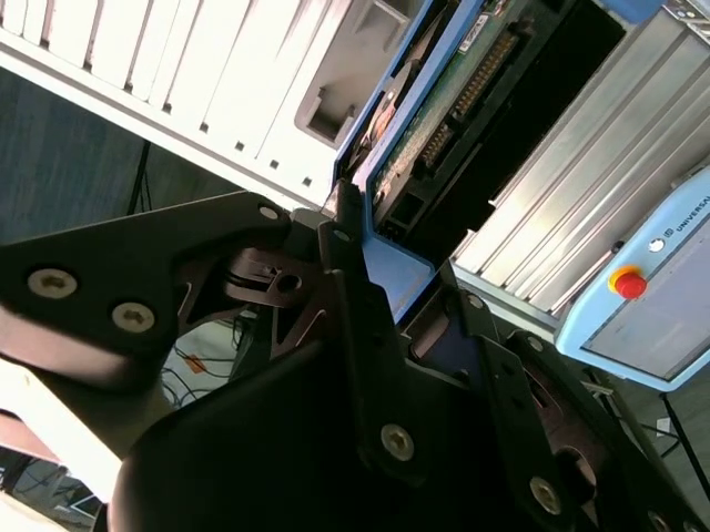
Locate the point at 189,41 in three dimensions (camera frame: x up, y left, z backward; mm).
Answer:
(209, 155, -409)

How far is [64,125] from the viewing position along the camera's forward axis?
1261 mm

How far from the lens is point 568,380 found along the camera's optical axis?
112 mm

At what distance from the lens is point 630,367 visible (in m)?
0.579

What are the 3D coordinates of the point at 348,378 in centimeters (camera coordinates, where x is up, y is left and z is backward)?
(-1.9, 0.1, -7.4)

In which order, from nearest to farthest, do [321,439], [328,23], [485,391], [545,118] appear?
1. [321,439]
2. [485,391]
3. [545,118]
4. [328,23]

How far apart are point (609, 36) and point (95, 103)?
1.563 ft

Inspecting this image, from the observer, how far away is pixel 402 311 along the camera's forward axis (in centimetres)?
14.1

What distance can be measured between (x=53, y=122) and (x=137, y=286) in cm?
150.5

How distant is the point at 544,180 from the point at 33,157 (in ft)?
4.811

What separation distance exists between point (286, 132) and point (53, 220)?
1.334 metres

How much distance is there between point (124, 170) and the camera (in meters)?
1.326

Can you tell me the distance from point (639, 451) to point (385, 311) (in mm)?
67

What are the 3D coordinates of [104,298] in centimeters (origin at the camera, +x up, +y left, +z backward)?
(-0.6, 3.9, -6.9)

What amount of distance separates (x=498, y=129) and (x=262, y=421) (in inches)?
3.66

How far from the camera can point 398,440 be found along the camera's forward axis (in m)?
0.068

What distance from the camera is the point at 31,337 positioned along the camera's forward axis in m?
0.062

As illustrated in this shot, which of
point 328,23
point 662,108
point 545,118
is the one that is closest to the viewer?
point 545,118

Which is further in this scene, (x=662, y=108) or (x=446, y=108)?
(x=662, y=108)

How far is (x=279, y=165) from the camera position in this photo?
475 millimetres

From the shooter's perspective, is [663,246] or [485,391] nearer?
[485,391]

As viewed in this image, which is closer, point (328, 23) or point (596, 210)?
point (328, 23)

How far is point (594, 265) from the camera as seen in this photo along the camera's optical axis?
0.538 m
